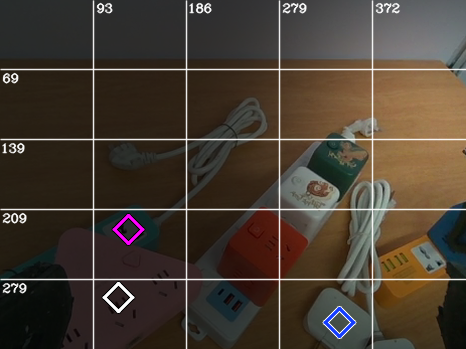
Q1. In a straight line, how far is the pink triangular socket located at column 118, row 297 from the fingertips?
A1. about 27.6 centimeters

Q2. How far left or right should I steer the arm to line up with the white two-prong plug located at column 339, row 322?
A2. right 8.8 centimeters

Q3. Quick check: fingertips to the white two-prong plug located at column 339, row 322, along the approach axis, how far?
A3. about 21.7 centimeters

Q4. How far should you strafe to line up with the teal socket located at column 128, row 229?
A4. left 13.2 centimeters

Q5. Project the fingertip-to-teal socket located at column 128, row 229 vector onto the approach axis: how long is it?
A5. about 25.7 centimeters

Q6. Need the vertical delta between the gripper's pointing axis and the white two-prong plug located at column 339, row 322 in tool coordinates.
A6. down 26.8 centimeters

